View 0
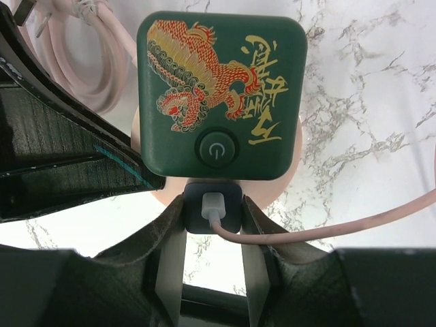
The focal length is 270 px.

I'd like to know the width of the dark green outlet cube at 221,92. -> 2.6 in.
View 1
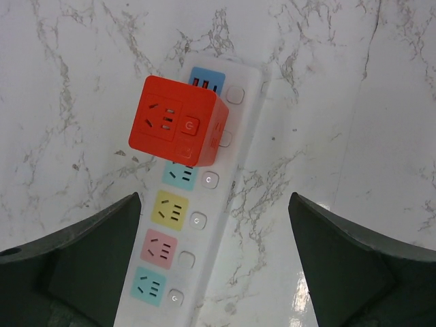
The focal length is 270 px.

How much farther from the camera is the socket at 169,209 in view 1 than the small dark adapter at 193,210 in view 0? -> 5.3 in.
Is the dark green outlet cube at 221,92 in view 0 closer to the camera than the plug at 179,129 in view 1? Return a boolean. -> True
